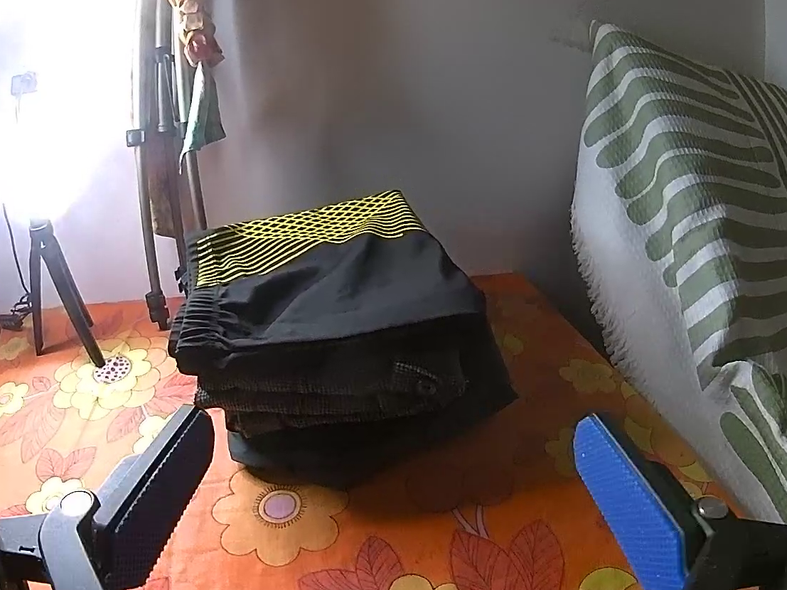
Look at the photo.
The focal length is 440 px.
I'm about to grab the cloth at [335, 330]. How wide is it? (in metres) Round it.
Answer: ~0.22 metres.
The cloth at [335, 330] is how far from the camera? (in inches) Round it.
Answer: ~12 inches.
